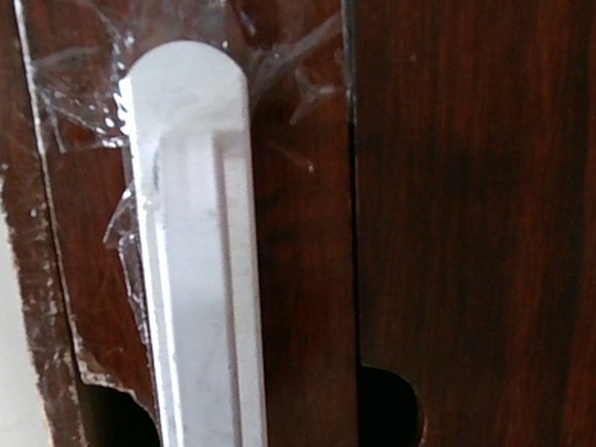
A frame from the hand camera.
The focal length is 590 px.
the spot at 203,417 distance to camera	13.6 centimeters
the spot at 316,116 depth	15.6 centimeters
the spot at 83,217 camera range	15.8 centimeters
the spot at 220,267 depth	13.4 centimeters
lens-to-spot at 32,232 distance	16.0 centimeters
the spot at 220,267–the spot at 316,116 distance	4.9 centimeters
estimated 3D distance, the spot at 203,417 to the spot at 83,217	6.4 centimeters
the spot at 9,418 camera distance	17.7 centimeters
